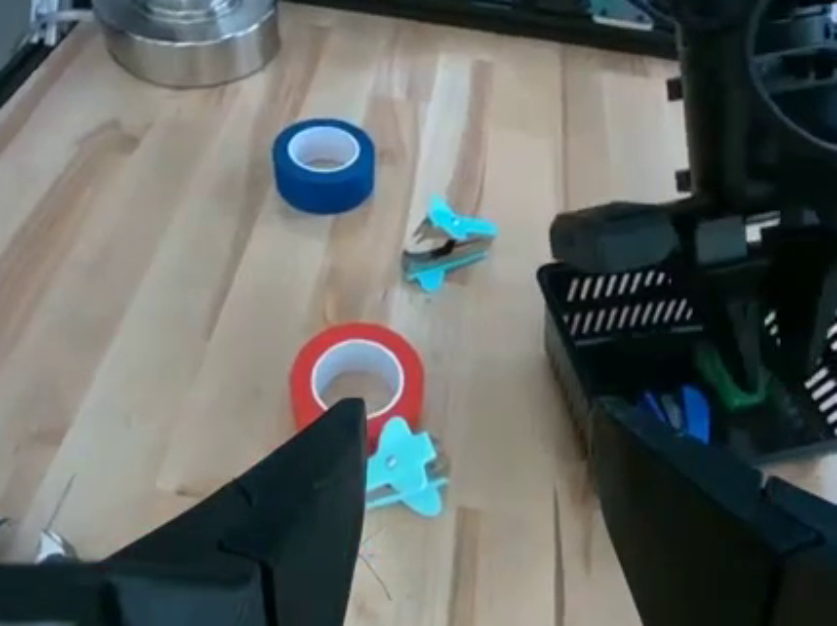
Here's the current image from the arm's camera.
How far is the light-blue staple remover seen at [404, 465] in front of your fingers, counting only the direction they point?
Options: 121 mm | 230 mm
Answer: 121 mm
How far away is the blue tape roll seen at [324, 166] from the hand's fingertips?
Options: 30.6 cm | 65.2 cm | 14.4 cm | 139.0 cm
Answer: 30.6 cm
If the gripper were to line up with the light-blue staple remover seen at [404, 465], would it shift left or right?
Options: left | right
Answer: left
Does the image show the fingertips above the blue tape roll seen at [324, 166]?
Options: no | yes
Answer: no
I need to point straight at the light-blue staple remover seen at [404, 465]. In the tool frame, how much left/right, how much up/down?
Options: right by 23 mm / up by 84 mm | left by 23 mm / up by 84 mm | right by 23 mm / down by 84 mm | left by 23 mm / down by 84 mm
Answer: left by 23 mm / down by 84 mm
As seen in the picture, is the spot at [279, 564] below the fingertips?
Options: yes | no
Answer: yes
